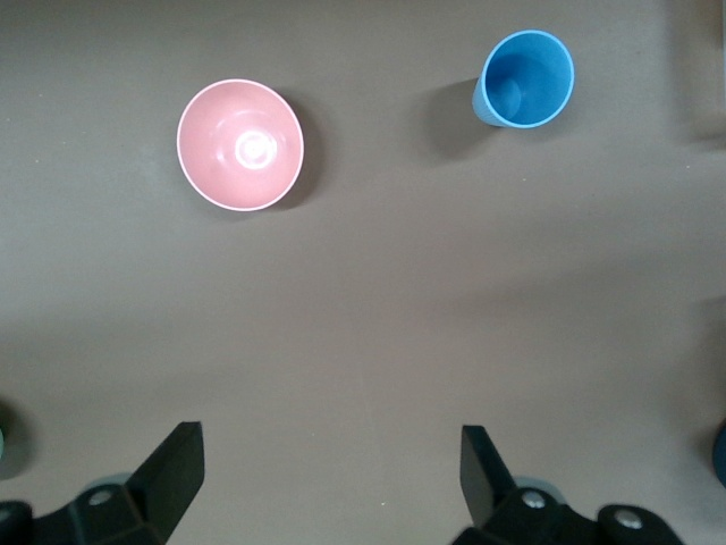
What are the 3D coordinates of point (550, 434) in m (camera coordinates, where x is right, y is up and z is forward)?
(0.249, -0.216, 0.588)

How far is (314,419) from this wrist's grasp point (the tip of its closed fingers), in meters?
0.452

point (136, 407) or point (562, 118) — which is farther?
point (136, 407)

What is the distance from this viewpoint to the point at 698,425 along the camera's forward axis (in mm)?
581

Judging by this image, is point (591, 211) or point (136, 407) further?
point (136, 407)

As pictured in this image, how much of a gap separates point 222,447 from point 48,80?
506 mm

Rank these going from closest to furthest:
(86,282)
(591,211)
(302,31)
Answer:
(302,31) → (591,211) → (86,282)

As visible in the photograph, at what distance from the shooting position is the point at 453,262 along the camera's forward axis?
54.0 cm

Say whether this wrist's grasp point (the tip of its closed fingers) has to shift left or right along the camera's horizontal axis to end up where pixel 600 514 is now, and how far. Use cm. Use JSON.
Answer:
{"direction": "right", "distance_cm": 6.4}

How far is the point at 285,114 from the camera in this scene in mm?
470

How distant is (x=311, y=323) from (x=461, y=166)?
266 mm

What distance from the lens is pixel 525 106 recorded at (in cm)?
48.1

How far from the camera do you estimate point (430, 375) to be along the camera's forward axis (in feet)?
1.879

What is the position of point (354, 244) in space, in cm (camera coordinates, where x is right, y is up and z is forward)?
(-1.4, 3.6, 53.8)

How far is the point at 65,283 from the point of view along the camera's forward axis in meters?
0.557

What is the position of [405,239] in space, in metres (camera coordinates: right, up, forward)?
(0.048, 0.043, 0.535)

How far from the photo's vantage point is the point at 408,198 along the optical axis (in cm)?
52.5

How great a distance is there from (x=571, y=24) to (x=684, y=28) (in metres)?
0.123

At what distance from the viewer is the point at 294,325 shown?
1.844 feet

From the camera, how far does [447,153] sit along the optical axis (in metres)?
0.513

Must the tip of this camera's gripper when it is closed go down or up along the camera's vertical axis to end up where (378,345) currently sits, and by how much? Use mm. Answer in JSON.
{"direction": "down", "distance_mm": 32}

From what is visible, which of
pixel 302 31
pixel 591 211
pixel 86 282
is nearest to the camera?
pixel 302 31

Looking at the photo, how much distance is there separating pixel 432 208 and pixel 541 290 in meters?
0.171

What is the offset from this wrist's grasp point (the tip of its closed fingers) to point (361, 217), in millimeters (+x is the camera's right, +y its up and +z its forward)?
(5, 128, 367)

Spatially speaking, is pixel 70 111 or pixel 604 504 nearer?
pixel 70 111

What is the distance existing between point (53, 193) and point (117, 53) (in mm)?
185

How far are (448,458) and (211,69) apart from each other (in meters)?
0.575
